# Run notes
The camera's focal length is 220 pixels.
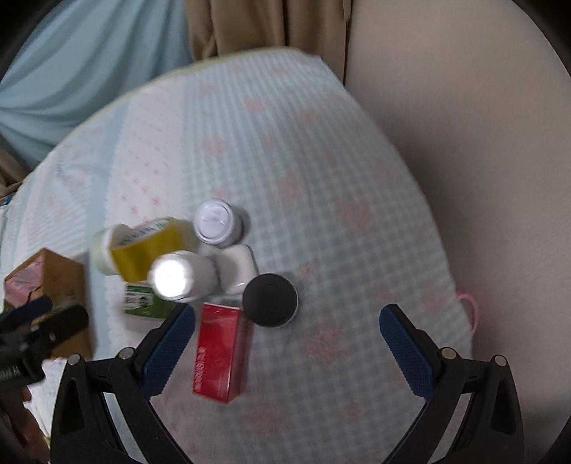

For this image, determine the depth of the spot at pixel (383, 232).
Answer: 25.5cm
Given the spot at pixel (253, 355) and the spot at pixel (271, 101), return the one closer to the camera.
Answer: the spot at pixel (253, 355)
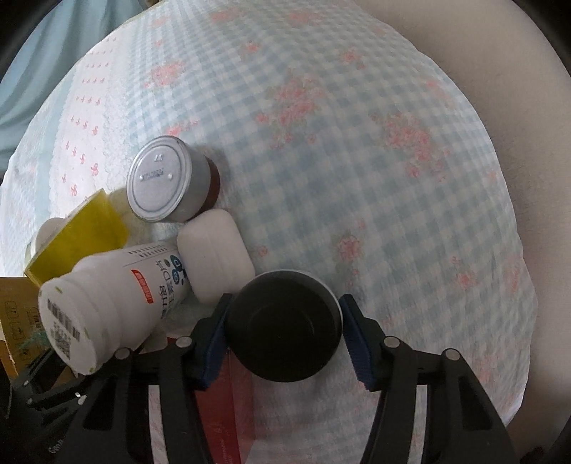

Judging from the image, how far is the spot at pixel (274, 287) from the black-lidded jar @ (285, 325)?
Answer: 1.8cm
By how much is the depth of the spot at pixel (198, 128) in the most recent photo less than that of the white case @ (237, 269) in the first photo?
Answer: 10.0cm
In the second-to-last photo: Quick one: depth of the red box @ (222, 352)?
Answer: 18.2cm
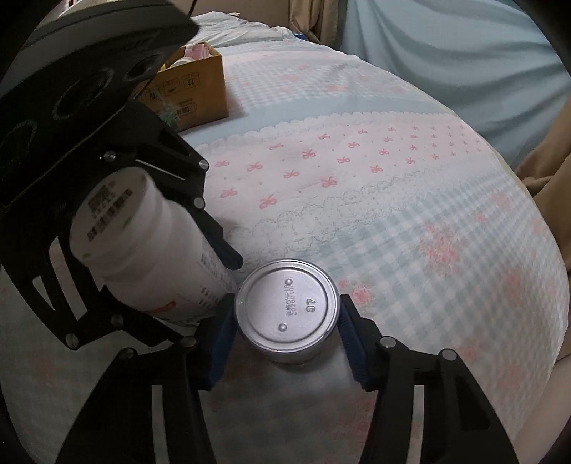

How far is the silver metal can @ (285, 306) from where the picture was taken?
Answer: 10.4cm
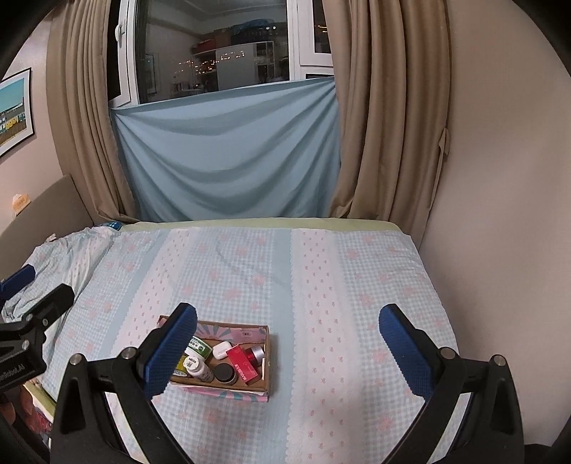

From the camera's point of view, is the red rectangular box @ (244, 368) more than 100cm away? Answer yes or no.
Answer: no
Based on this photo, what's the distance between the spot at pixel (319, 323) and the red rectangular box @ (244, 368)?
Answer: 23.9cm
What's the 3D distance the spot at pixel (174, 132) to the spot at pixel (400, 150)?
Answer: 105.0cm
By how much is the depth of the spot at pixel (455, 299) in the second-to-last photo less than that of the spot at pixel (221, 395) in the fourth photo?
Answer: 27.6cm
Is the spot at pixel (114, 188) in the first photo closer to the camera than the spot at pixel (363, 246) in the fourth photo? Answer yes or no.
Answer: yes
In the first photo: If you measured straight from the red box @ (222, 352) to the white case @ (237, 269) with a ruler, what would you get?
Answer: 9.6cm
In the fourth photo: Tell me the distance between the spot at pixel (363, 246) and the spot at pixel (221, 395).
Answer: 68.5cm
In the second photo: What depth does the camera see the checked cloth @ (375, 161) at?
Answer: 13.1cm
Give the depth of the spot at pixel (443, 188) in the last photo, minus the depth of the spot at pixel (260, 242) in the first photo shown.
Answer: 50.5cm
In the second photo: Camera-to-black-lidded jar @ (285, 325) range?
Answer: 9.0cm
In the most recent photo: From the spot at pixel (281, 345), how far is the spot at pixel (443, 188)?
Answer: 89.6cm
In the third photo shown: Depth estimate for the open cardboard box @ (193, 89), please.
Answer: 20.7cm
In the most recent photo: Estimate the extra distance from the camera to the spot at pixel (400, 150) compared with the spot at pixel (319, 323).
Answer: 17.6cm
